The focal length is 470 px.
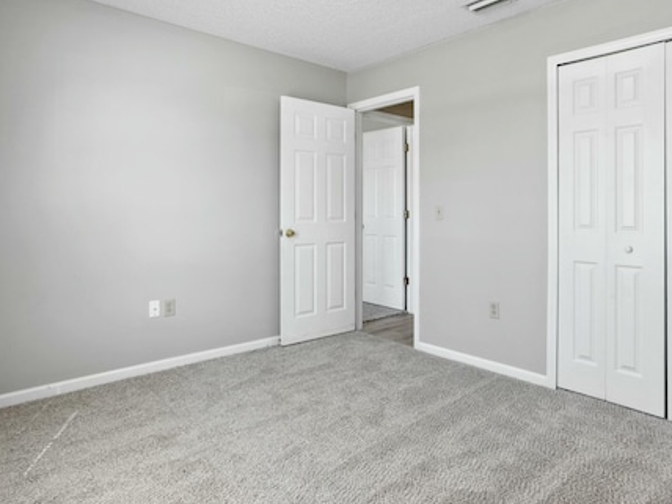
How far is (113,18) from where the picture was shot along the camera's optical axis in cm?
315

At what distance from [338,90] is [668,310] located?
10.6ft

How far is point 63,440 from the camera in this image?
97.1 inches

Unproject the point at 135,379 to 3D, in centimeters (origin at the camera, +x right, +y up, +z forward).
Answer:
(-131, -84, 331)

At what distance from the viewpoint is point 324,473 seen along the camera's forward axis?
6.83 ft

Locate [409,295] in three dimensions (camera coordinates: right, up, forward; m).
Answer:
(0.85, -0.50, 5.41)

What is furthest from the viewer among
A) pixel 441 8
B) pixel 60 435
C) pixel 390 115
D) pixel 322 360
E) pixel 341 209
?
pixel 390 115

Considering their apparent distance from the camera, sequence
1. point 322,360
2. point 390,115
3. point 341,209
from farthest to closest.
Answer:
point 390,115 > point 341,209 > point 322,360

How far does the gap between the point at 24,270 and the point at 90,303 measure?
1.36ft

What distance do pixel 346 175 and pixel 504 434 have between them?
8.73 feet

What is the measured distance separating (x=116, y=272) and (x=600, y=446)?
3.01 meters

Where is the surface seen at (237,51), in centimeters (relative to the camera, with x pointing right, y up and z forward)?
(-76, 158, 372)

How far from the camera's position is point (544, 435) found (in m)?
2.34

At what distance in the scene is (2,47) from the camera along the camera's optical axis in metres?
2.79

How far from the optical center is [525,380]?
3.10 metres

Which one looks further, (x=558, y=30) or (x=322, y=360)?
(x=322, y=360)

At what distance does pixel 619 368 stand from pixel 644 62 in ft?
5.72

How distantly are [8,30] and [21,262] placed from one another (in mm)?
1330

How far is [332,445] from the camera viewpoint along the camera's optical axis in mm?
2324

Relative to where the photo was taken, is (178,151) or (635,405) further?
(178,151)

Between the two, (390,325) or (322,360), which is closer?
(322,360)

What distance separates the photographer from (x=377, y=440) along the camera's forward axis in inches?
92.4

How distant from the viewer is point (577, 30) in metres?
2.72
